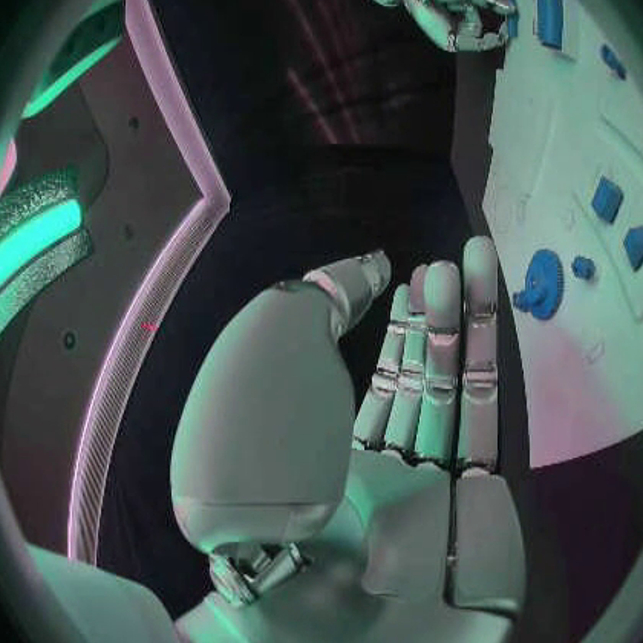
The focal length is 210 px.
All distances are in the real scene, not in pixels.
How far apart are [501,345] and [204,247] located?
1781 mm

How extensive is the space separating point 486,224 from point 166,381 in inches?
53.94

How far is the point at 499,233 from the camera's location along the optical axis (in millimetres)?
254

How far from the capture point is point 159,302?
43.76 inches

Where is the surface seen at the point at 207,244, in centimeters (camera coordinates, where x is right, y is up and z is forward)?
(-90.1, 48.6, 146.8)

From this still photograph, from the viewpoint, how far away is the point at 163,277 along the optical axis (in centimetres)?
114.5

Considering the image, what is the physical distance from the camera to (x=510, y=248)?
219 mm

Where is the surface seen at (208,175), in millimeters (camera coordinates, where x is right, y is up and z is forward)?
(-1090, 1111, 1654)

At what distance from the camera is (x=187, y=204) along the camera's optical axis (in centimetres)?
141.1

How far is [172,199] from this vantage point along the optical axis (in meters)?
1.283

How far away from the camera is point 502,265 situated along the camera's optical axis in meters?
0.250

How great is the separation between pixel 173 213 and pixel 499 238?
1843 mm

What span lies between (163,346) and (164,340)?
0.037 m

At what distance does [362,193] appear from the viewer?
1058 millimetres

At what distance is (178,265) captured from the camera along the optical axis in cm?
125.5

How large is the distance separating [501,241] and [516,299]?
0.127 m

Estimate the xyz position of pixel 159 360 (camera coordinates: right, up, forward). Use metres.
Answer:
(-0.954, -0.175, 1.011)
